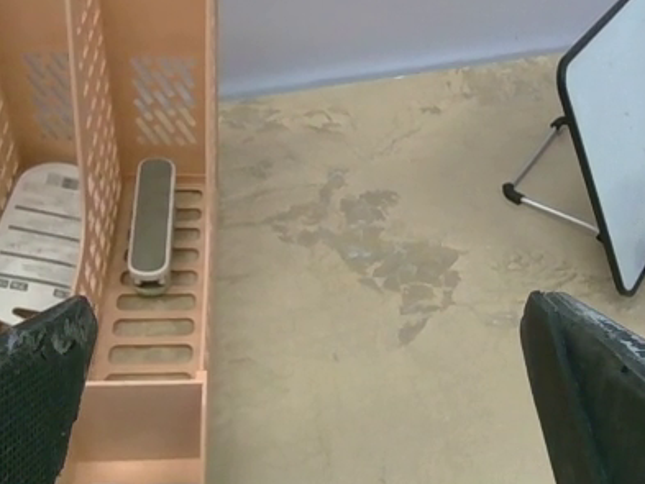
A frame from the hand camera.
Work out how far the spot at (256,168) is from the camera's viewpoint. 66.9cm
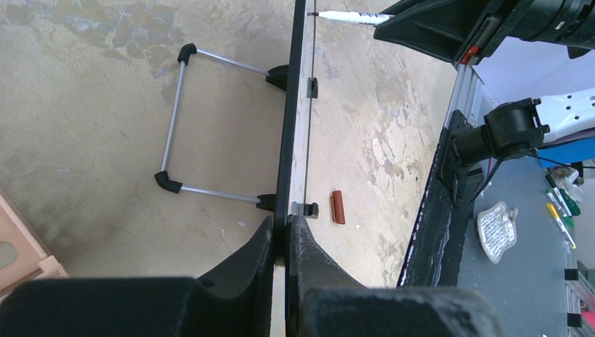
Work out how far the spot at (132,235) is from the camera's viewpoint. 26.2cm
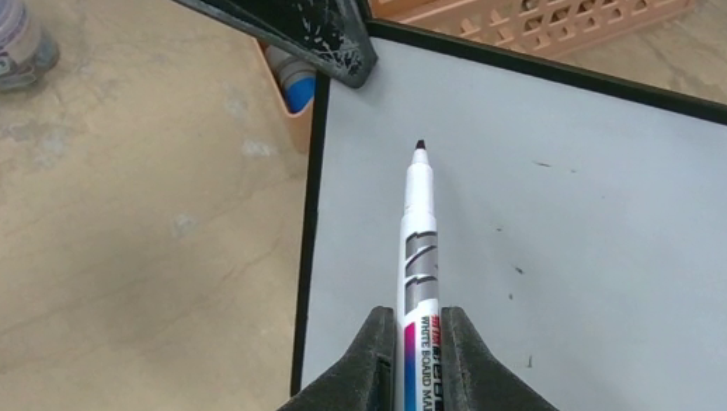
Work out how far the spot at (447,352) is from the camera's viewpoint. 11.4cm
